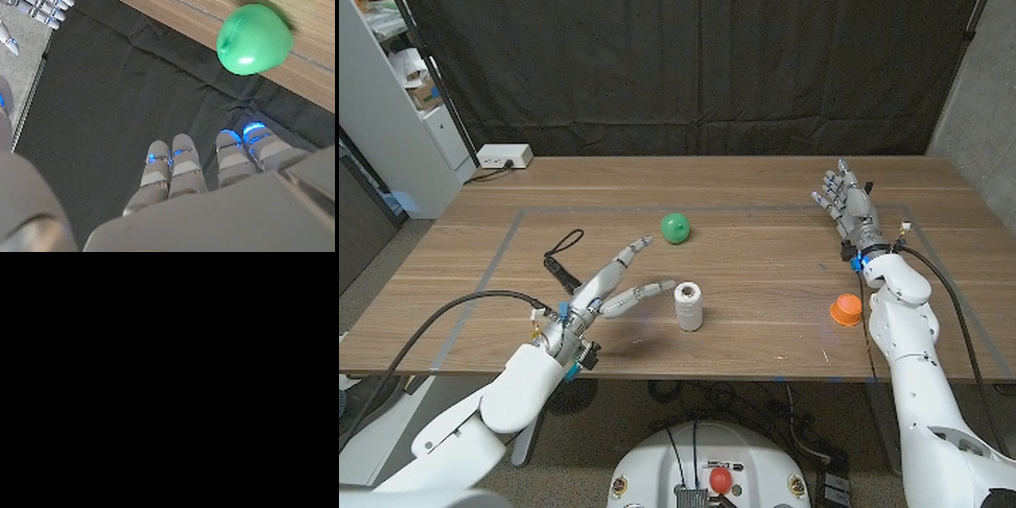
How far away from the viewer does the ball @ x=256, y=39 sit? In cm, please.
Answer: 33.8
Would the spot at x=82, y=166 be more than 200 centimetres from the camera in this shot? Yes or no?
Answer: No.
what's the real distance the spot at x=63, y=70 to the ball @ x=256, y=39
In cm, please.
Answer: 92.4
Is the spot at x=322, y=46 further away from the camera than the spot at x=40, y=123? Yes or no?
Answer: No.
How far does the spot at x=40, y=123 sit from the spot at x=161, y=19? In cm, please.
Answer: 69.5
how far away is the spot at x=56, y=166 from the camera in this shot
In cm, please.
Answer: 112.7
